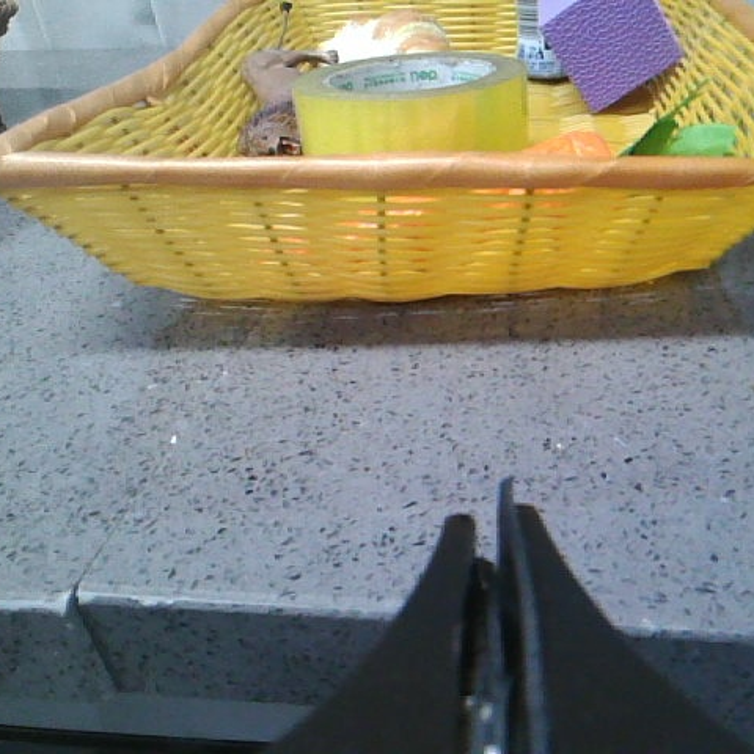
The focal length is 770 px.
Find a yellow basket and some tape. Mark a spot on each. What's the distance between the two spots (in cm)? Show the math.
Yellow basket: pixel (129, 168), depth ≈ 24.1 cm
Tape: pixel (423, 101), depth ≈ 31.2 cm
Gap across the image ≈ 9.7 cm
Depth gap = 31.2 - 24.1 = 7.1 cm
Distance = √(gap across the image² + depth gap²) = √(9.7² + 7.1²) = 12.0 cm
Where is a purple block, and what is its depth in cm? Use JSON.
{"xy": [611, 46], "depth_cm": 43.1}
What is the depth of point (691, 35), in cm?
43.1
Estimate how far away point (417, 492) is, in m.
0.21
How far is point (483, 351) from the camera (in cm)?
26.9
